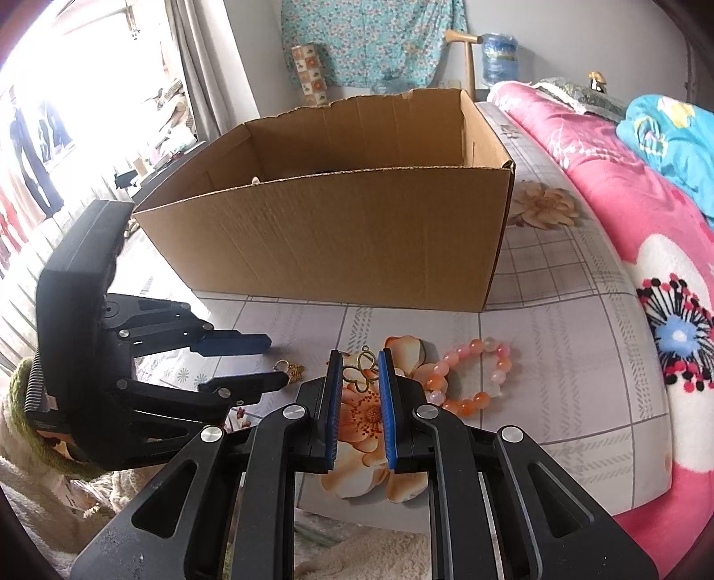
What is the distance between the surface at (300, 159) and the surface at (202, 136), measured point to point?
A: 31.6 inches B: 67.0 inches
B: 67.0 inches
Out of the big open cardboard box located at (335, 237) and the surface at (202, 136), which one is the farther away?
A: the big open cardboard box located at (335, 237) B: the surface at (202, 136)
B: the surface at (202, 136)
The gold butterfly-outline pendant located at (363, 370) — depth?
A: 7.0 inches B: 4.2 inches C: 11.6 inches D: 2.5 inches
A: 7.0 inches
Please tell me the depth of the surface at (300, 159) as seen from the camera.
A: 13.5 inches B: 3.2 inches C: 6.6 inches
A: 13.5 inches
